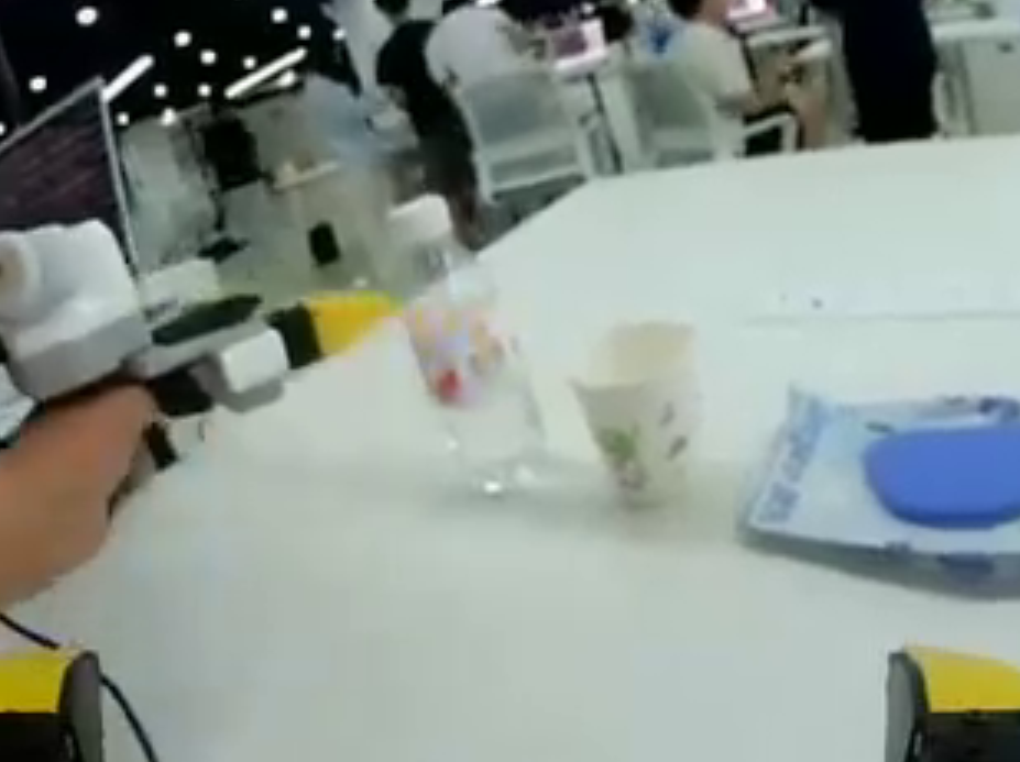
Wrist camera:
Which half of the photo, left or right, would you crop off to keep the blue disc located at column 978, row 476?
left
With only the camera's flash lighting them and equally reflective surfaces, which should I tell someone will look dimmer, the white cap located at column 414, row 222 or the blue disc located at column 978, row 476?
the white cap
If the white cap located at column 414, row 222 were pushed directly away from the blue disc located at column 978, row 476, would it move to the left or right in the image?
left
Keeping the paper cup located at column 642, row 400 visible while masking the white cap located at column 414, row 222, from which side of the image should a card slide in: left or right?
left
